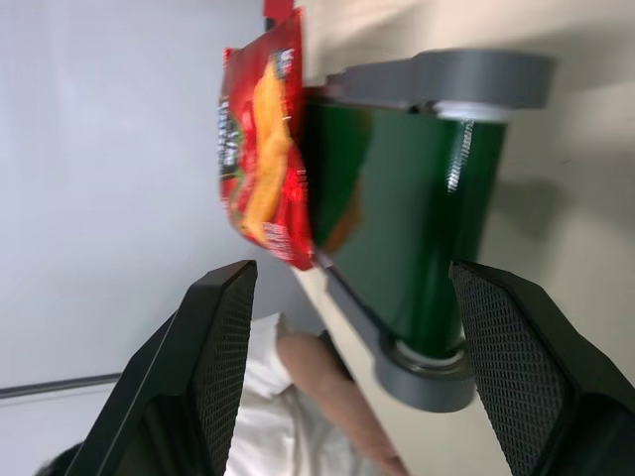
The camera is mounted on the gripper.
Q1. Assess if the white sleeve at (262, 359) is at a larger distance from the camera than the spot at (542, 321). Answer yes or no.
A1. yes

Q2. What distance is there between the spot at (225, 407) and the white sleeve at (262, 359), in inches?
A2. Estimated: 25 in.

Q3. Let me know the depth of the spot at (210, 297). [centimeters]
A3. Looks like 8 cm.

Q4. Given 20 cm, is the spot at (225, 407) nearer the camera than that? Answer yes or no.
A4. yes

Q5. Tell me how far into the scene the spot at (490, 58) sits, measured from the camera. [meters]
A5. 0.09 m or so.

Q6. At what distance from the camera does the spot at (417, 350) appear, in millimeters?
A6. I'd say 127 mm.

